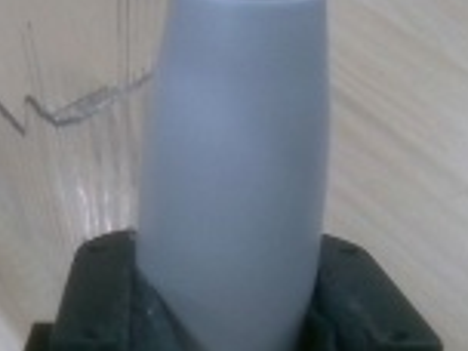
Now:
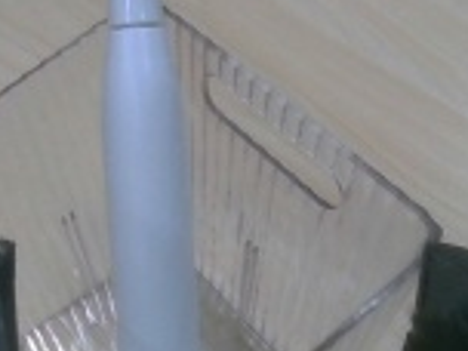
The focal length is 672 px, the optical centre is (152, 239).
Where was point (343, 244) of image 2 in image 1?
hidden
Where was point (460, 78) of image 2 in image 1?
out of view
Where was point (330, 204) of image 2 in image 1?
out of view
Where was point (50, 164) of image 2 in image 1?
out of view
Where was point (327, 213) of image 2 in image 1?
out of view
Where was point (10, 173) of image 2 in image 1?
out of view
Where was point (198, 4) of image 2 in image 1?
out of view
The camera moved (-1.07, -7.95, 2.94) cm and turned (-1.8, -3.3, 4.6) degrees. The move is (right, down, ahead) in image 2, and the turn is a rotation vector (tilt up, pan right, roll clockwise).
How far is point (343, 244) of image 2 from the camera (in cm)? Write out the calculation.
In image 1: hidden, so can't triangulate
Depth by eye ≈ 17.9 cm
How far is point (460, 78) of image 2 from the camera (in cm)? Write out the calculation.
In image 1: out of view, so can't triangulate
Depth by eye ≈ 32.4 cm
